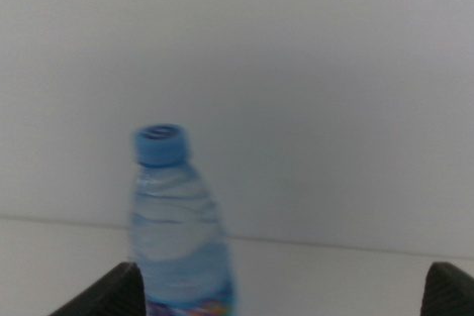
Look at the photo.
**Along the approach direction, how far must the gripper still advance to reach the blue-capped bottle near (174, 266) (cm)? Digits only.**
15.1

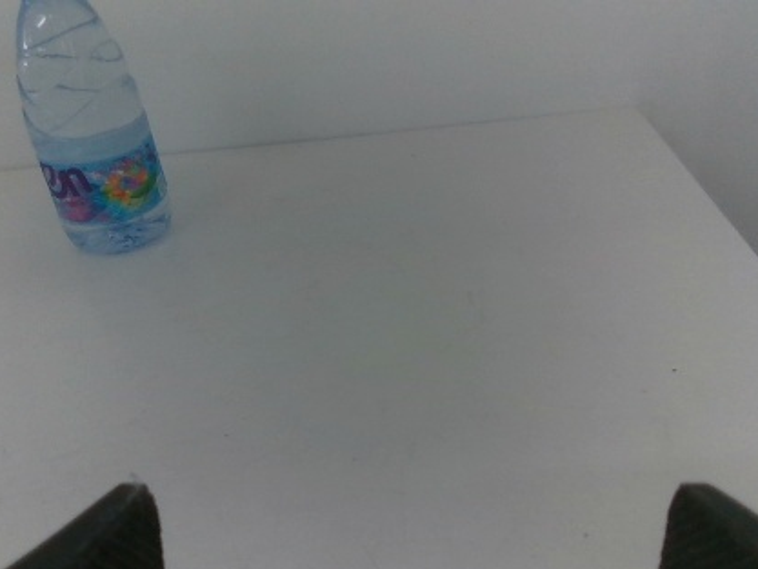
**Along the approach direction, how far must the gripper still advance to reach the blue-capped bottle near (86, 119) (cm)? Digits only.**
35.9

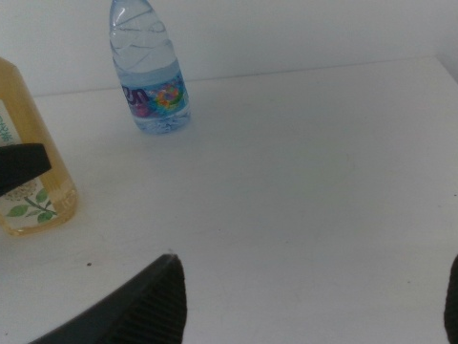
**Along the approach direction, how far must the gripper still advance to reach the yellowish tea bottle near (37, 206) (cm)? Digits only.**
22.2

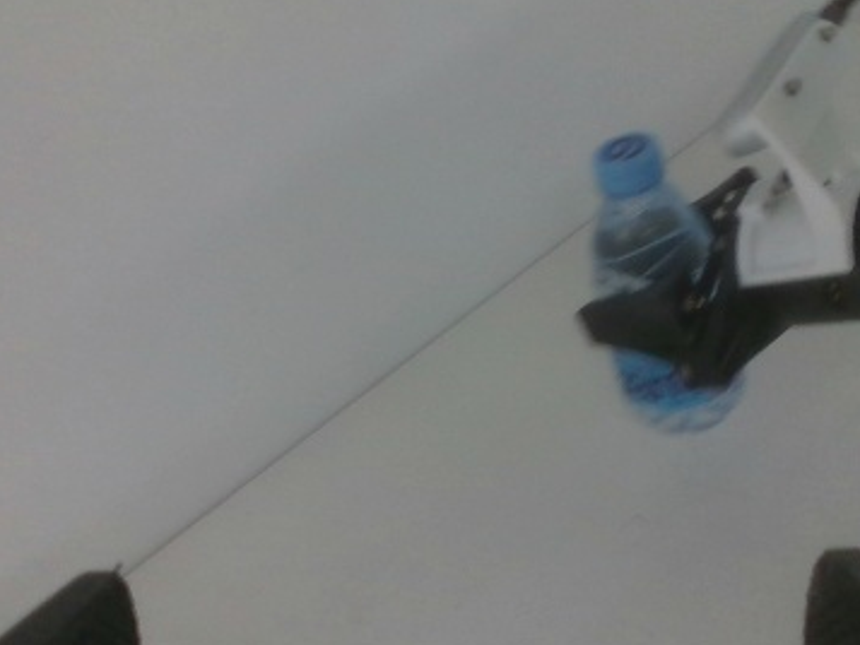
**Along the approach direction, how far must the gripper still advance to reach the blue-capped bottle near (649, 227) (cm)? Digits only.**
38.1

